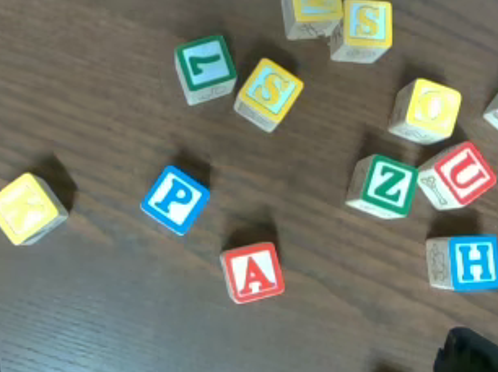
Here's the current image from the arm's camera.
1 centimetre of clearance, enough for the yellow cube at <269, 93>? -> no
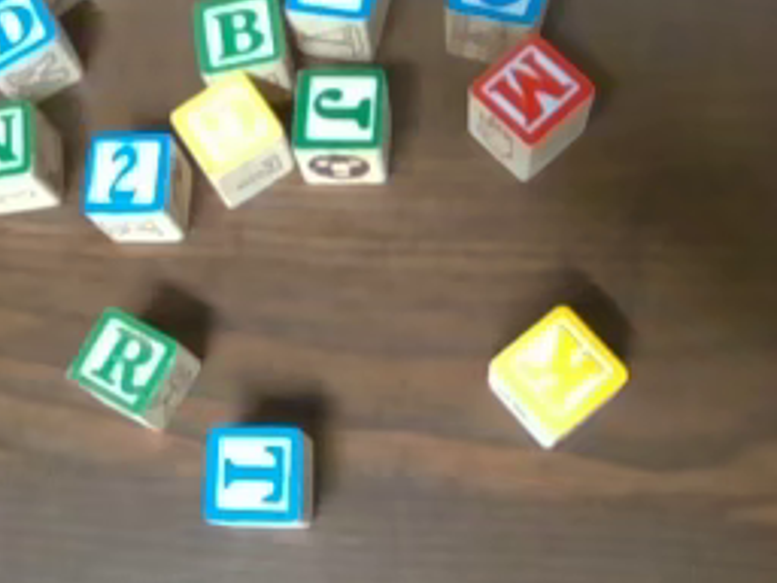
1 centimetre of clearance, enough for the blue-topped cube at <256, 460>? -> no
